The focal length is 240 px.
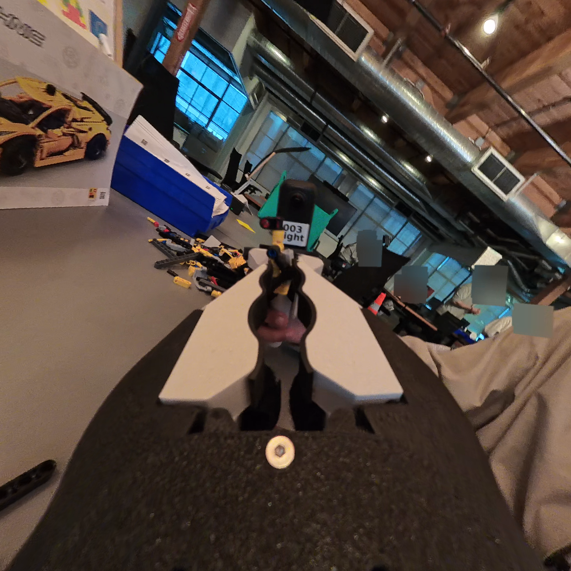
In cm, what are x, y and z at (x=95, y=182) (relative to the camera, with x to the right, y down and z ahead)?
(-28.7, -15.6, 36.1)

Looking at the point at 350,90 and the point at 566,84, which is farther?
the point at 350,90

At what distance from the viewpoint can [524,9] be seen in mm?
2194

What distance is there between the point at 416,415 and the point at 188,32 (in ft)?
16.292

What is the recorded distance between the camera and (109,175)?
38.4 centimetres

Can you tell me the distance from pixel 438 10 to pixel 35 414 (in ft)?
14.440

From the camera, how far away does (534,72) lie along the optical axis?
222.5 cm

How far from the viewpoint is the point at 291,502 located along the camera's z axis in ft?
0.141

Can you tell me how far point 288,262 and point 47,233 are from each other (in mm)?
289

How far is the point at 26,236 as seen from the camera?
0.242 m

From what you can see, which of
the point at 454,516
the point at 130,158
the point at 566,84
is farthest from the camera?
the point at 566,84

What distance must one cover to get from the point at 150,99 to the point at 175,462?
1.629 meters

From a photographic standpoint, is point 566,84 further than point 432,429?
Yes

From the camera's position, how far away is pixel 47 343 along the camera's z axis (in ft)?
0.568

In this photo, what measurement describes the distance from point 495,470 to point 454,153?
4085 mm

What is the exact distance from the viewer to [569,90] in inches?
99.37

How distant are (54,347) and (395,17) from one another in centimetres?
471.5

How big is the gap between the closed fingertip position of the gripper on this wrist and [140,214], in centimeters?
42.0

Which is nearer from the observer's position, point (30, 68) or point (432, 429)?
point (432, 429)

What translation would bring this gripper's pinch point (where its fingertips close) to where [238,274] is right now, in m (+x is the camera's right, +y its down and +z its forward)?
(-0.083, -0.004, 0.271)

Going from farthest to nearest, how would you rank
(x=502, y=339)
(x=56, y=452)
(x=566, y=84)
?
(x=566, y=84)
(x=502, y=339)
(x=56, y=452)

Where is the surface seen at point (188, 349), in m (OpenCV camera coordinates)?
(-0.032, 0.021, 0.078)

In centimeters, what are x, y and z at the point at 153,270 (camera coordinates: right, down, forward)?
(-18.0, -2.1, 32.8)

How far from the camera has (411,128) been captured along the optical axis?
3343 mm

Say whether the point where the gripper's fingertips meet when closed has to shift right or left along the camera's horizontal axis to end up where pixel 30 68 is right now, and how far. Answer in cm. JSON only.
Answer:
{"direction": "left", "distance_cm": 23.3}

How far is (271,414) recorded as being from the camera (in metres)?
0.245

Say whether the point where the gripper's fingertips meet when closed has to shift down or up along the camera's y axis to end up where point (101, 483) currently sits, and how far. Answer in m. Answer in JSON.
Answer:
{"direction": "down", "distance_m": 0.054}
